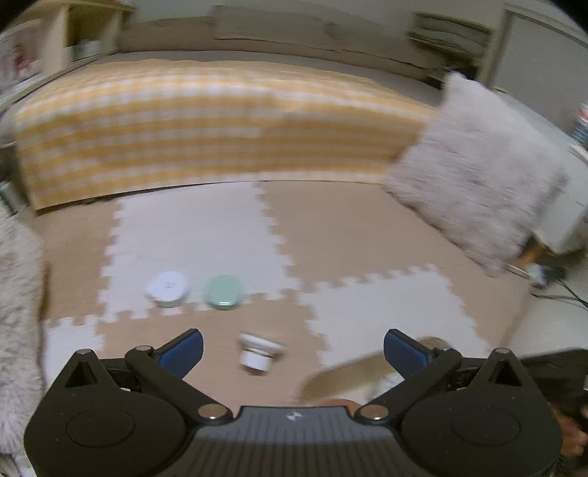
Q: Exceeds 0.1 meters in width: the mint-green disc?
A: No
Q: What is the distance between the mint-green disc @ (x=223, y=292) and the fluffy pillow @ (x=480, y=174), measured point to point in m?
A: 0.536 meters
